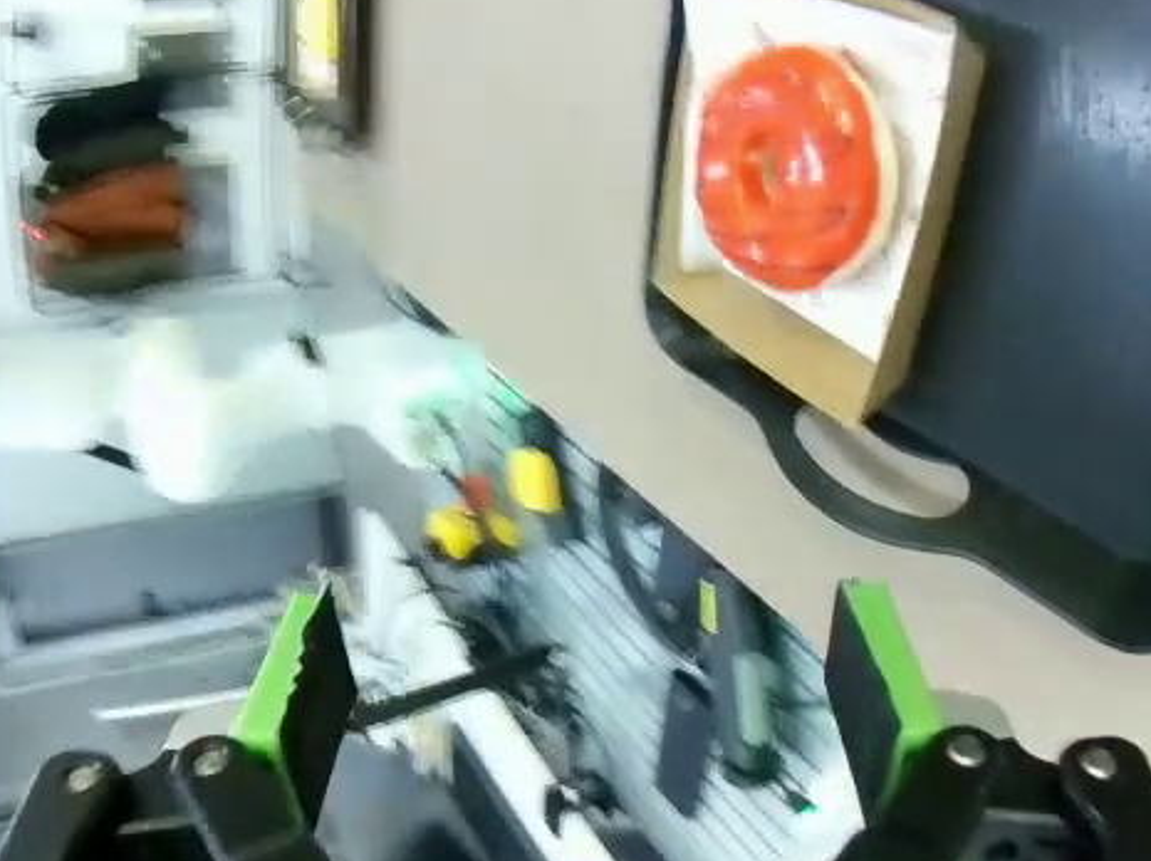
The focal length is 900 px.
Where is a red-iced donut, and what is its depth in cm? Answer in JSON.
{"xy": [788, 167], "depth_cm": 31.5}
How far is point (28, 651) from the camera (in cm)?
377.6
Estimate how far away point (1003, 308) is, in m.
0.283
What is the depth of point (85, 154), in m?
3.559
